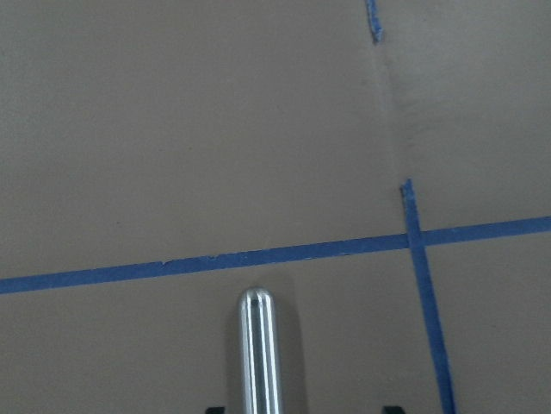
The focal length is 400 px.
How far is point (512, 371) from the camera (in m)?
0.247
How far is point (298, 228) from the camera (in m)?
0.267
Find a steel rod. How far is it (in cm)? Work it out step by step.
Pixel: (257, 353)
Edges: (241, 352), (278, 350)
Size in the image = sqrt((278 - 241)**2 + (352 - 350)**2) = 37 px
Actual size ~ 2.4 cm
Depth = focal length * actual size / size in the image = 400 * 2.4 / 37 = 25.9 cm
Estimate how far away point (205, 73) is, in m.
0.290
